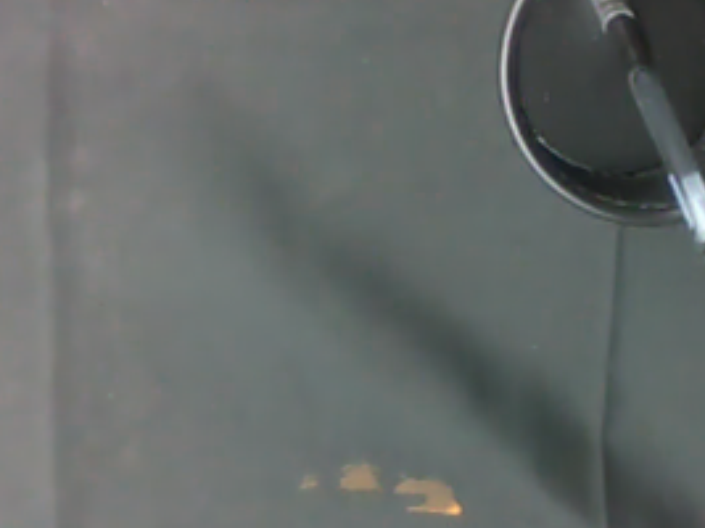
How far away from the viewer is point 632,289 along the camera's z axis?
0.438 m

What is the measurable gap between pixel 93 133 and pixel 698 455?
256mm

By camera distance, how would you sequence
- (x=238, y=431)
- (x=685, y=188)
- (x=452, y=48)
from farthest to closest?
(x=238, y=431) > (x=452, y=48) > (x=685, y=188)

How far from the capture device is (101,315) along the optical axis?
0.461 meters

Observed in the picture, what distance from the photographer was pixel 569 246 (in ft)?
1.436

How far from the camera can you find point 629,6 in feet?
1.360

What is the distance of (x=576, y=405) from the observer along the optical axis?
44.7cm

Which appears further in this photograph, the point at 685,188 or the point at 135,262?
the point at 135,262

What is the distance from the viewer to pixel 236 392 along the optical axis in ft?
1.511

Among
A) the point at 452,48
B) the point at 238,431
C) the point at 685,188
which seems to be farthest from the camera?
the point at 238,431

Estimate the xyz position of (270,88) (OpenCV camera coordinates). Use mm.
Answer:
(-30, -65, 441)

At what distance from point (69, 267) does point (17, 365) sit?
44 millimetres

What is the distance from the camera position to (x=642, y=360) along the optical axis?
0.441 m

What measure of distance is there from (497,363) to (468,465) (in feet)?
0.137

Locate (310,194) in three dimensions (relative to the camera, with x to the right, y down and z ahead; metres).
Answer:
(-0.016, -0.026, 0.445)

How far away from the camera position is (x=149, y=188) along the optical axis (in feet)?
1.481

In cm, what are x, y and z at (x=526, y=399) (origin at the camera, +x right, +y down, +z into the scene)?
(6.6, 5.2, 44.9)

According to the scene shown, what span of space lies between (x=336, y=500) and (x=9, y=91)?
0.196 meters

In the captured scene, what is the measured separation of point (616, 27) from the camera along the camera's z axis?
406mm

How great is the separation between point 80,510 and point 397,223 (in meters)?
0.167

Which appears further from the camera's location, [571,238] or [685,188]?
[571,238]

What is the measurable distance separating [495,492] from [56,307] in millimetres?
180

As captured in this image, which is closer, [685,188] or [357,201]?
[685,188]
